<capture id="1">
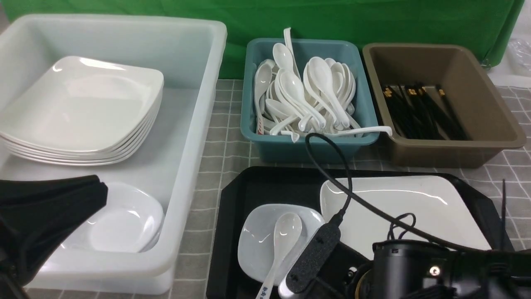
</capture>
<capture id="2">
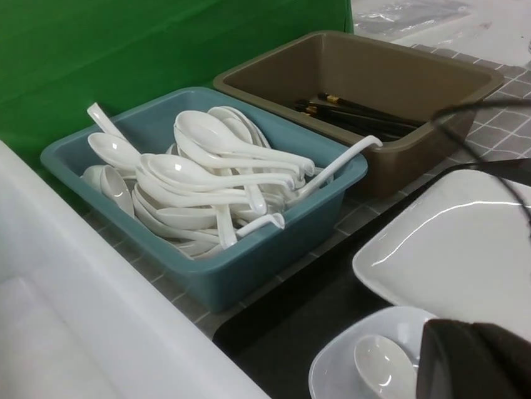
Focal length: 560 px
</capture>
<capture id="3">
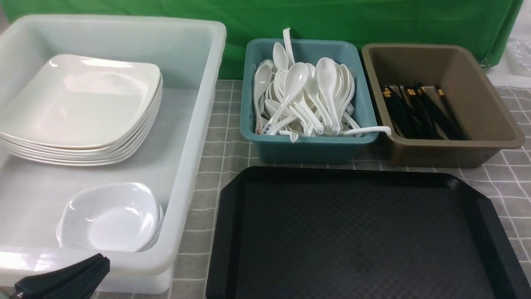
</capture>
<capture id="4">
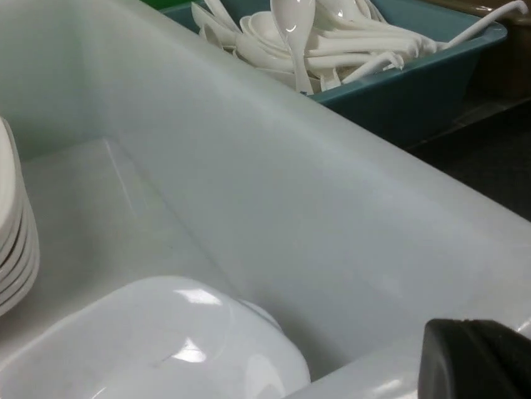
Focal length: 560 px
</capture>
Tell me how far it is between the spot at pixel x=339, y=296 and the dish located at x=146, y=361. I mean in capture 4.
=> Roughly 10.3 centimetres.
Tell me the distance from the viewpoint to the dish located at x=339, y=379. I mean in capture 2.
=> It's about 43.5 centimetres away.
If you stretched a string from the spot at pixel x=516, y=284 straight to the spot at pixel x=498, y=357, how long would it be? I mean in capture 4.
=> roughly 6.2 centimetres
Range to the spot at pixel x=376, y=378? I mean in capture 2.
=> Approximately 43.8 centimetres.
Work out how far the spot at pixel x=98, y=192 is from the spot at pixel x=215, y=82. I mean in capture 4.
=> Somewhere around 23.3 centimetres.
